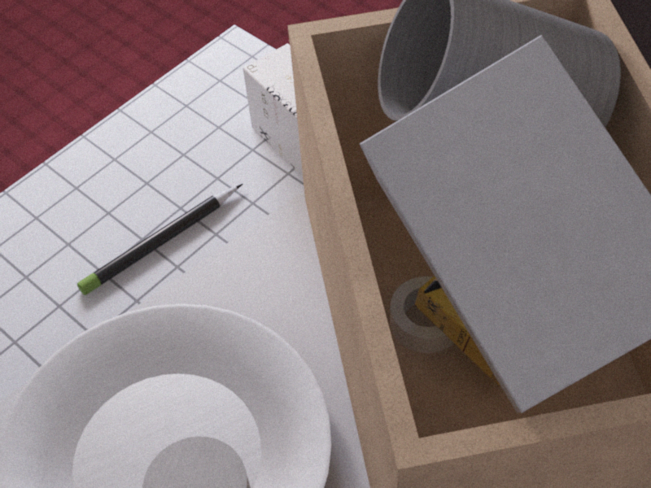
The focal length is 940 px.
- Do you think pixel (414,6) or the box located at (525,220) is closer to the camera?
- the box located at (525,220)
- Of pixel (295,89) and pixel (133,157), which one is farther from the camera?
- pixel (133,157)
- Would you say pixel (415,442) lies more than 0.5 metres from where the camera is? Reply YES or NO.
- NO
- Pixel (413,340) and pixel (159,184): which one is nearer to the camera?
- pixel (413,340)
